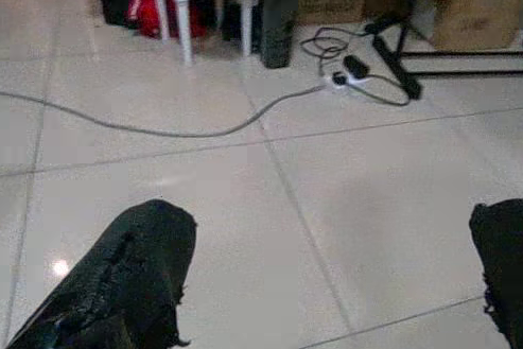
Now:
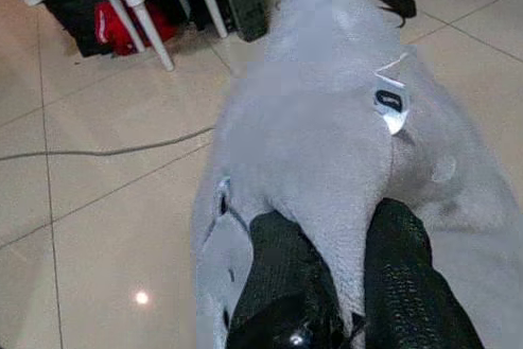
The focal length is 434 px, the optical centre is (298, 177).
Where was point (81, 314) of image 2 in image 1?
[39, 269]
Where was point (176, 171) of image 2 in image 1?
[169, 164]
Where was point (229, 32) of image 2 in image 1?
[253, 52]
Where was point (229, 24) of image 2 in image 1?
[255, 46]
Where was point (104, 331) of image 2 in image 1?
hidden
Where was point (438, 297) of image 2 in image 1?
on the gripper
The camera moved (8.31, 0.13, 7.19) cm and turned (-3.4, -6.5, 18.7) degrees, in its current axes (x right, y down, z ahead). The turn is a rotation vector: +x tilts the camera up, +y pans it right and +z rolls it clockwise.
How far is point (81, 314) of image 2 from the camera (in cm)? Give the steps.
In image 1: (39, 269)
Lens distortion: small
Corrected for the turn = (39, 269) rotated by (3.4, 6.5, -18.7) degrees = (140, 304)
Parallax in x = 140 - 81 = 59 px
Pixels from centre = 140 - 298 = -158 px
Depth = (focal length * move right - pixels from centre * move ahead) / parallax = (434 * 8.31 - (-158) * 7.19) / 59 = (3606.54 - (-1136.02)) / 59 = 4742.56 / 59 = 80.4 cm
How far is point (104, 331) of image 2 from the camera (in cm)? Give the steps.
In image 1: hidden, so can't triangulate
Depth: about 77.8 cm
